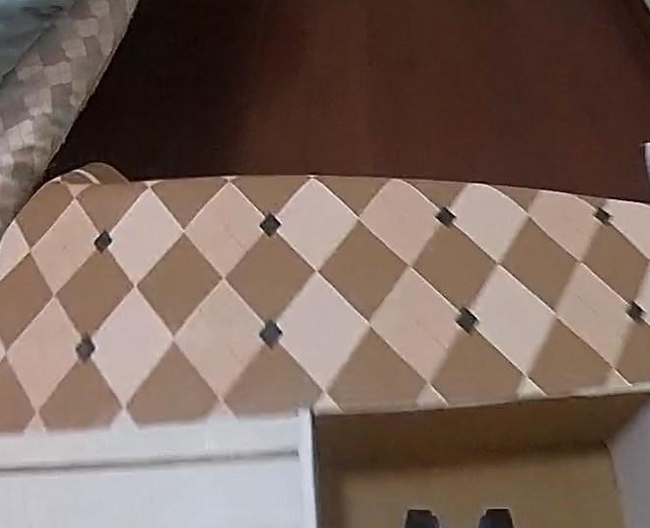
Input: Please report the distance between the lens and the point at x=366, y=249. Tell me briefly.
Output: Estimated at 40.1 cm.
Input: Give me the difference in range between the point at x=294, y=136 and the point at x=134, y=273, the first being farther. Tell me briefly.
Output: by 74.8 cm
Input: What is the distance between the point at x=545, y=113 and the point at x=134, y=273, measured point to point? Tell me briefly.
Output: Around 104.8 cm, point to point.
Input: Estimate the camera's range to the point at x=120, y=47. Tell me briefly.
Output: Around 133.4 cm.
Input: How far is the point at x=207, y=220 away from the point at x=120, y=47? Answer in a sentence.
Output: That's roughly 112.1 cm.
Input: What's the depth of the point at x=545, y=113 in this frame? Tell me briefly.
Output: Somewhere near 120.1 cm.
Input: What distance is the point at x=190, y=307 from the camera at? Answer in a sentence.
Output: That's 37.8 cm.
